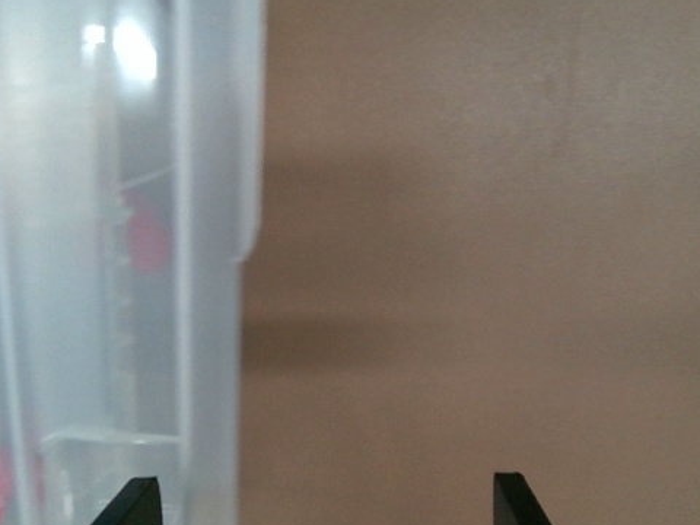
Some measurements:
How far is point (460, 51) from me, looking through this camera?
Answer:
Close to 28.1 centimetres.
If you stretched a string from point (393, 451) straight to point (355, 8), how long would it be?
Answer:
Roughly 24.3 centimetres in a straight line.
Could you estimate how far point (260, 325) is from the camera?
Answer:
That's 31.9 centimetres.
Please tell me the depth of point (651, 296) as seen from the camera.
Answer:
30.0 centimetres from the camera.
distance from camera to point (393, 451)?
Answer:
I'd estimate 33.0 centimetres.
